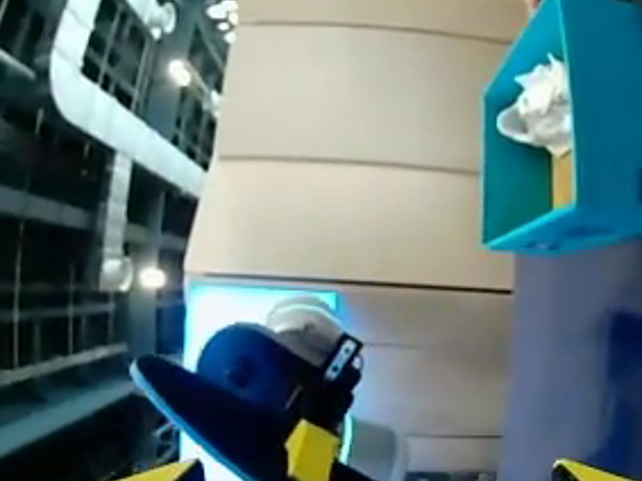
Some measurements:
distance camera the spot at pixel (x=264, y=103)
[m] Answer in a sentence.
The spot at pixel (x=264, y=103) appears at a camera distance of 2.455 m.

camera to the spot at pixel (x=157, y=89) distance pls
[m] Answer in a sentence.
In camera coordinates, the spot at pixel (x=157, y=89) has a depth of 6.297 m.

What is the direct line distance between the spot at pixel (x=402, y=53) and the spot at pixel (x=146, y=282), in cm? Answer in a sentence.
The vector from the spot at pixel (x=402, y=53) to the spot at pixel (x=146, y=282) has a length of 544.2 cm.

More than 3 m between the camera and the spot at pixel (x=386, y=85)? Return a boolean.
False

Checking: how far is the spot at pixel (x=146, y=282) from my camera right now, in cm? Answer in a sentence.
From the viewpoint of this photo, the spot at pixel (x=146, y=282) is 669.6 cm away.

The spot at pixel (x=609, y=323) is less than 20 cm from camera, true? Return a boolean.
False

